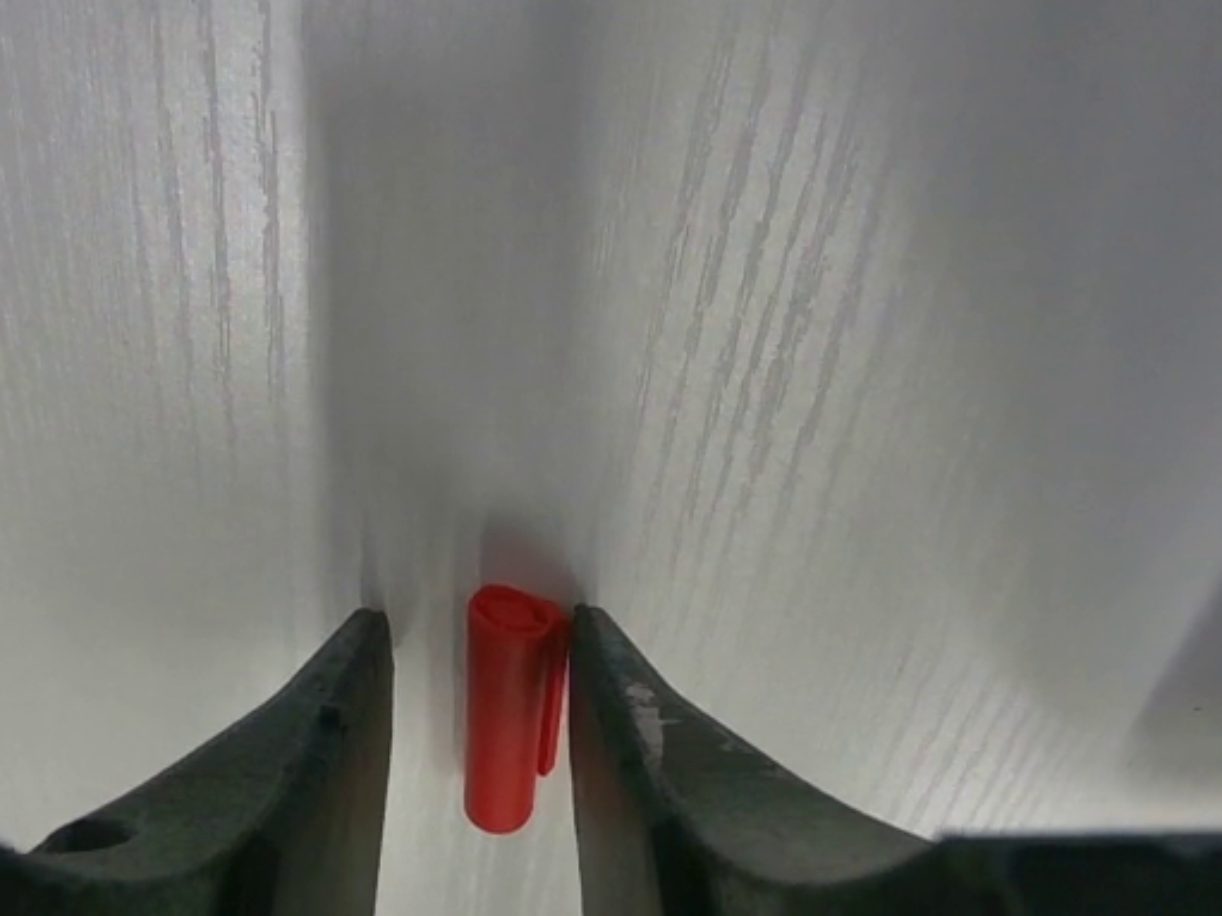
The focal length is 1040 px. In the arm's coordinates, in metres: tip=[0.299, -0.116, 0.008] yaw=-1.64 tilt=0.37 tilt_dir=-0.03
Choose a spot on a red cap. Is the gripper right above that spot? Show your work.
Red cap: pixel (520, 632)
Spot straight below the gripper: (476, 631)
Gap right in the picture ≈ 0.007 m
Gap up in the picture ≈ 0.003 m
Picture right, in the arm's axes = (cos(yaw), sin(yaw)) = (cos(-1.64), sin(-1.64)) = (-0.069, -0.998)
Picture up, in the arm's axes = (-sin(yaw), cos(yaw)) = (0.998, -0.069)
Move = gap right × picture right + gap up × picture up = 0.007 × (-0.069, -0.998) + 0.003 × (0.998, -0.069) = (0.003, -0.007) m
Goal = tip + move = (0.299, -0.116) + (0.003, -0.007) = (0.302, -0.123) m
Length of the move = √(0.003² + (-0.007)²) = 0.008 m
Lined up (within 0.02 m)? 0.008 < 0.02, so yes
